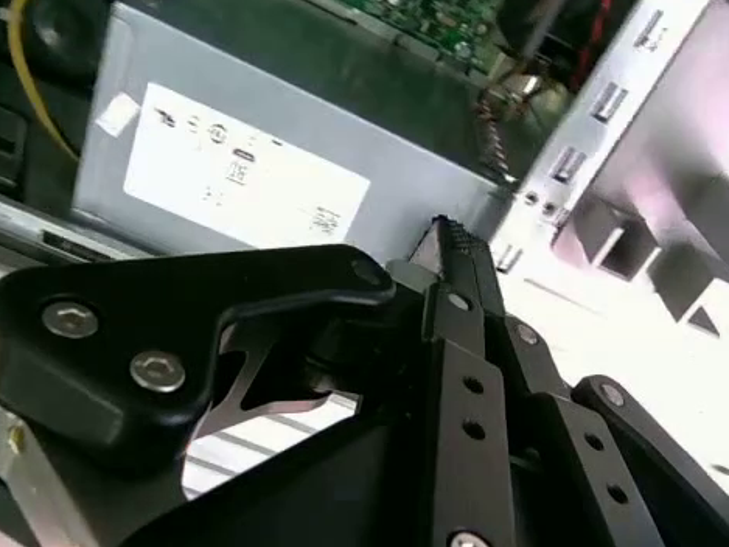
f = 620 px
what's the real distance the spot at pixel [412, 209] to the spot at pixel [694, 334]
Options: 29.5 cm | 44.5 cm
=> 29.5 cm
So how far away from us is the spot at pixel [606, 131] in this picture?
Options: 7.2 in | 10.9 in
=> 7.2 in
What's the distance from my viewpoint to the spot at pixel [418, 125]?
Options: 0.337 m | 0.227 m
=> 0.227 m
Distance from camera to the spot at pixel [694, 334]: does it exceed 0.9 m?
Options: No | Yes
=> No
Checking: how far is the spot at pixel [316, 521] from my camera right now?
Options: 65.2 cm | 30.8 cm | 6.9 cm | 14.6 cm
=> 6.9 cm
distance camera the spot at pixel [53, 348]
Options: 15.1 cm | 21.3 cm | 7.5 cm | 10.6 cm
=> 7.5 cm
